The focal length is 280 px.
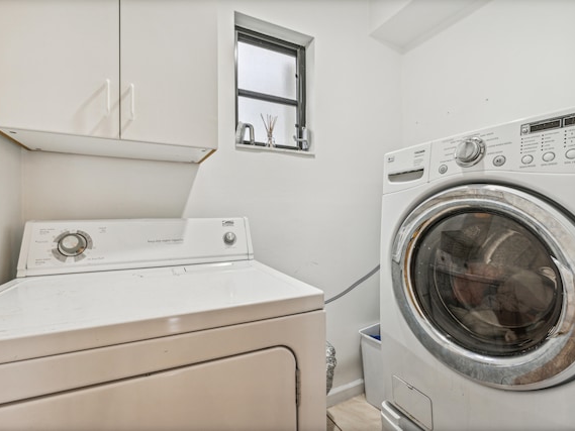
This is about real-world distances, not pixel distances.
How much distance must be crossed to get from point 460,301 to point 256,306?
0.77 metres

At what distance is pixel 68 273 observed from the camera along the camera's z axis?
909 millimetres

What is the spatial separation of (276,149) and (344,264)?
0.79 meters

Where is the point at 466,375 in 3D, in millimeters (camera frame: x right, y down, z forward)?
(546, 490, 857)

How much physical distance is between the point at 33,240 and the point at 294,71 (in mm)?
1542

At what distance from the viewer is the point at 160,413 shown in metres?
0.53

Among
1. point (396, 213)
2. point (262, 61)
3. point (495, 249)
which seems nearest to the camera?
point (495, 249)

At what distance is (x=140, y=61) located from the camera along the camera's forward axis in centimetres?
90

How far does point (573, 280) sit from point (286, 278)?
0.71m

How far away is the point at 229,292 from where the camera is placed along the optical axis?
0.69 metres

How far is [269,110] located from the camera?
1.64 m

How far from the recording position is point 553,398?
27.7 inches

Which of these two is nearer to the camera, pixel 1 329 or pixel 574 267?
pixel 1 329

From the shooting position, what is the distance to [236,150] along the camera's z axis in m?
1.41

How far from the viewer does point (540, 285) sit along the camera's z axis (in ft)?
2.59

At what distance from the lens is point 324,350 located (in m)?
0.68

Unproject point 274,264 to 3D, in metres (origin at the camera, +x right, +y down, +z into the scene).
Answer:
(-0.07, 0.26, 1.48)

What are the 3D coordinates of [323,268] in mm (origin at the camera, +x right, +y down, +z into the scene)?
(211, 311, 1626)

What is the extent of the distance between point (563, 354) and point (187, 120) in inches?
49.0

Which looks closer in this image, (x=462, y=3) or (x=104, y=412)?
(x=104, y=412)

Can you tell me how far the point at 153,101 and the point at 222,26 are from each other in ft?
2.33

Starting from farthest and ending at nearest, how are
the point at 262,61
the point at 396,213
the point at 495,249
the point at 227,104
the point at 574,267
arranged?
the point at 262,61 → the point at 227,104 → the point at 396,213 → the point at 495,249 → the point at 574,267

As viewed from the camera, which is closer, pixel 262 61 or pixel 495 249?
pixel 495 249
